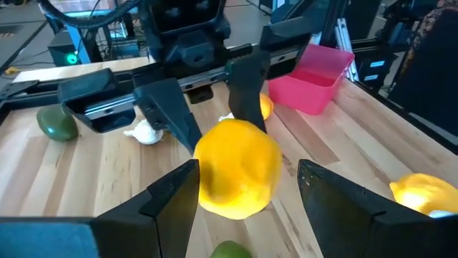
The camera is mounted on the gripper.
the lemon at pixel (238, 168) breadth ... 0.04m
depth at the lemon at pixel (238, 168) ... 0.11m
